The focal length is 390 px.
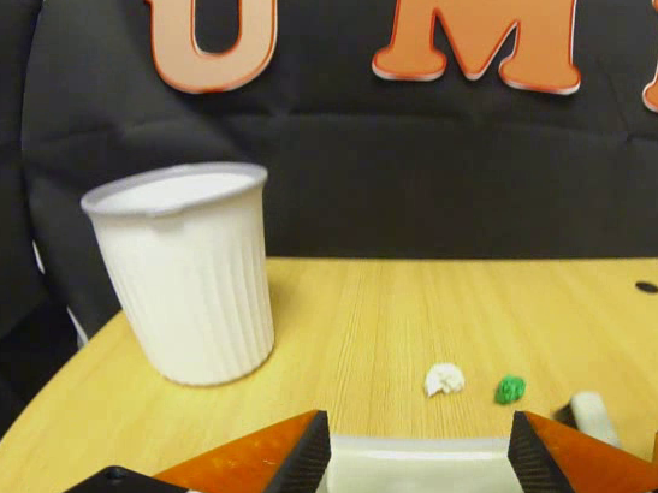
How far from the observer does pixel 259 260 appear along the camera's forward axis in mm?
396

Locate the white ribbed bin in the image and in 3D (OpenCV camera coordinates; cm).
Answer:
[183, 275], at (-13.5, 3.0, 33.5)

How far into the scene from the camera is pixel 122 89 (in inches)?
20.77

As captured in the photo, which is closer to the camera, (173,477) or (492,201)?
(173,477)

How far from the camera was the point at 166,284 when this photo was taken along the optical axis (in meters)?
0.334

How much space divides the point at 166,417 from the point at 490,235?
558 millimetres

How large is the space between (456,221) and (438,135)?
6.35 inches

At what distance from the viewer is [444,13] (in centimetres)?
43.1

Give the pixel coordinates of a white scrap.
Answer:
(443, 380)

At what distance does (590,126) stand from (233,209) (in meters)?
0.553

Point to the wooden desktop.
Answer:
[415, 308]

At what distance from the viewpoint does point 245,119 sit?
1.768ft

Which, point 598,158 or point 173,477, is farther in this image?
point 598,158

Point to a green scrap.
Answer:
(509,390)

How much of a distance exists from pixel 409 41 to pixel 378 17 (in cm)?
6.5

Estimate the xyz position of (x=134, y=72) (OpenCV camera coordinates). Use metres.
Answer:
(-0.340, -0.313, 0.517)

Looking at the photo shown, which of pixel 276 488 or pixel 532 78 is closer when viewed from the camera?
pixel 276 488

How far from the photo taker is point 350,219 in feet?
1.968

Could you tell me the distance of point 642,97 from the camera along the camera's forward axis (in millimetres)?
441

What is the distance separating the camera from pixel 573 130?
497mm

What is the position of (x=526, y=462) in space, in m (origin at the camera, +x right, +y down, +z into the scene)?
(0.064, 0.088, 0.102)
